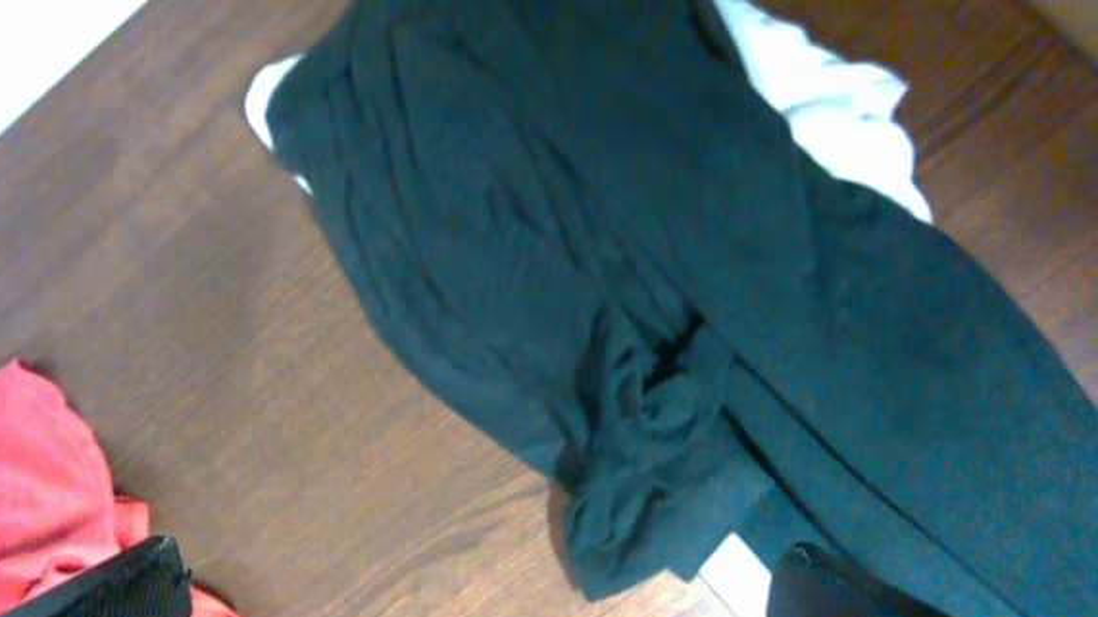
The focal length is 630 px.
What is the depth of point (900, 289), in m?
0.34
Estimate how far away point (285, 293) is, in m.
0.40
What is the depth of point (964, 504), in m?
0.32
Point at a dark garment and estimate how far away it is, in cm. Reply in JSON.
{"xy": [737, 348], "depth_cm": 33.7}
